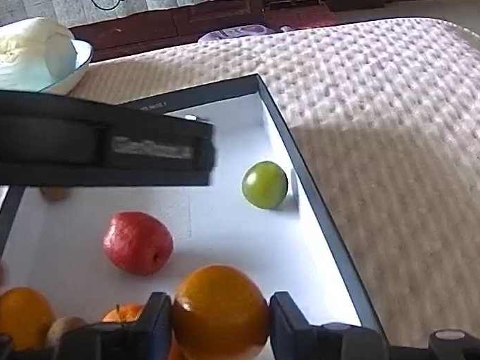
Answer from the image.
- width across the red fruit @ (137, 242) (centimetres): 4
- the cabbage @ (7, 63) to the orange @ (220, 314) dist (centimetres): 44
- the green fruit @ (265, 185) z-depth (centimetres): 30
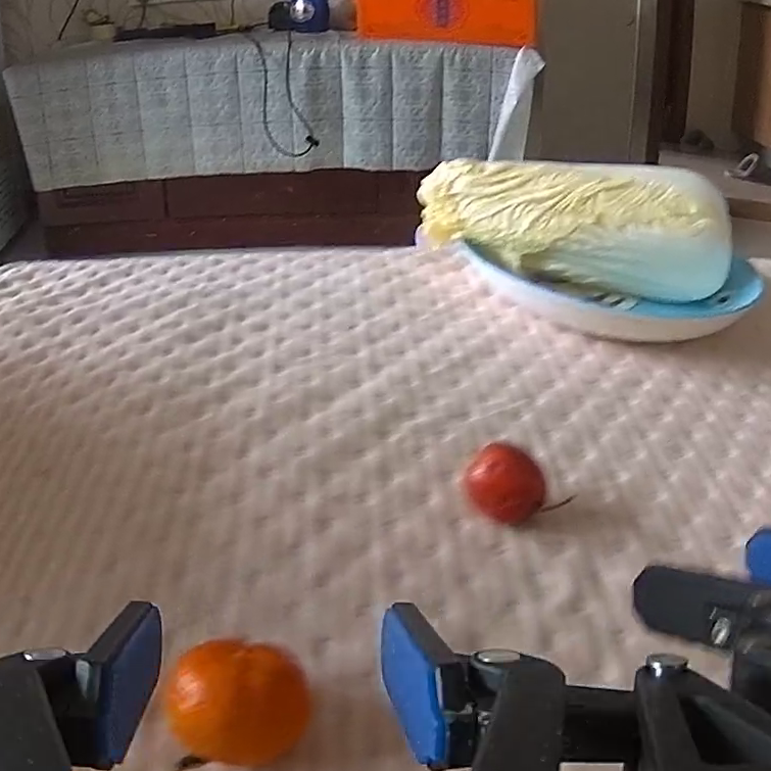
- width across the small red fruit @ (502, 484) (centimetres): 3
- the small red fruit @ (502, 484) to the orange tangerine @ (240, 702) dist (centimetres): 13
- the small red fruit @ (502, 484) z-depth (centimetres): 27
